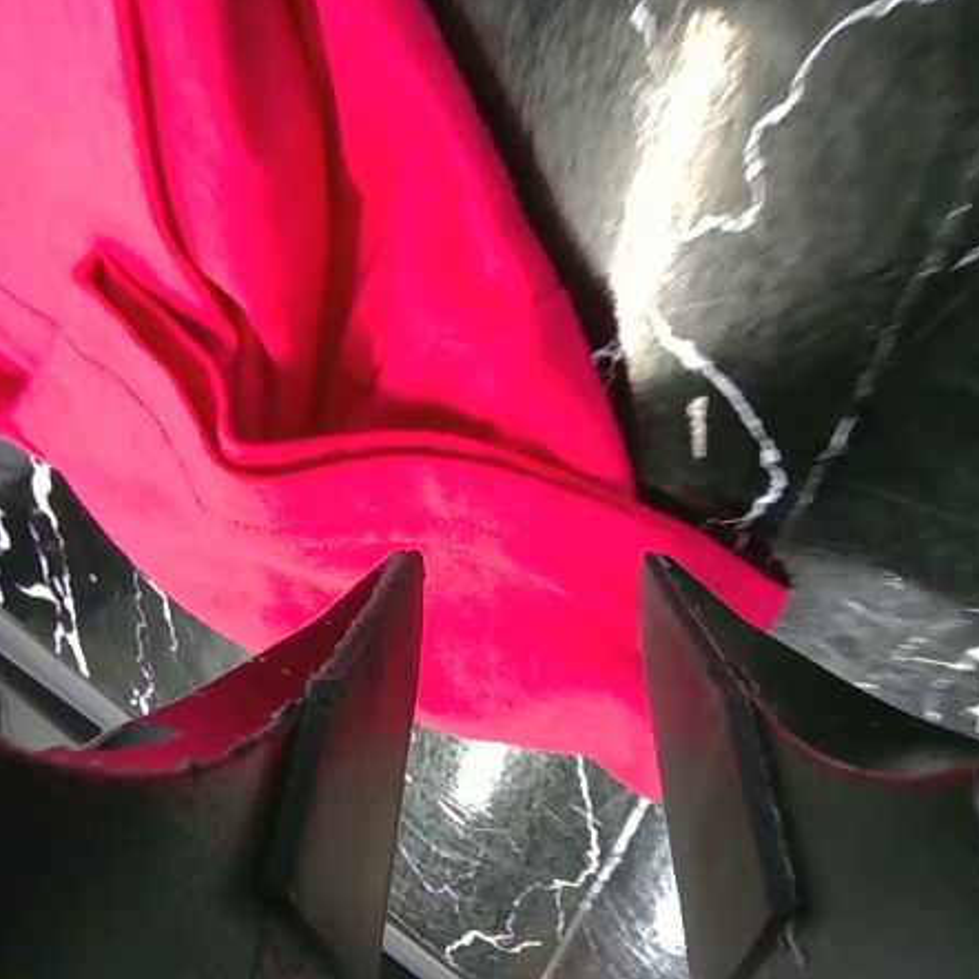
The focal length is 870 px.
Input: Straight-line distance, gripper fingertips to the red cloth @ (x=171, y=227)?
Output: I'd put it at 8.6 centimeters.
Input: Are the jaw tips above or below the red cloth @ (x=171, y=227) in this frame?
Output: In the frame, the jaw tips are below the red cloth @ (x=171, y=227).
